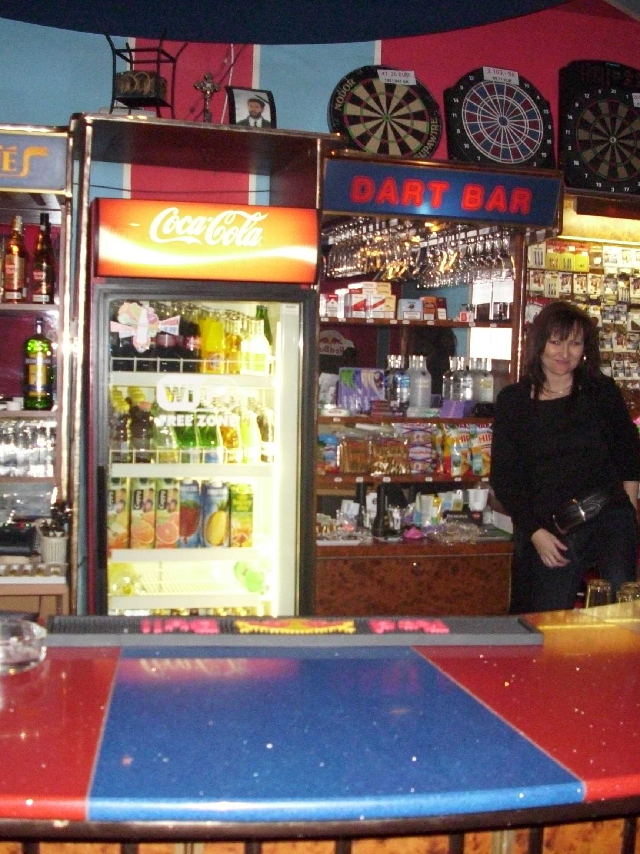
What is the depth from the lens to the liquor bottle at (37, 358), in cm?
341.0
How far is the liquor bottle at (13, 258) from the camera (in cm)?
360.2
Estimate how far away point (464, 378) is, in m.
3.820
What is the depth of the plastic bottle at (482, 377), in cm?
388.0
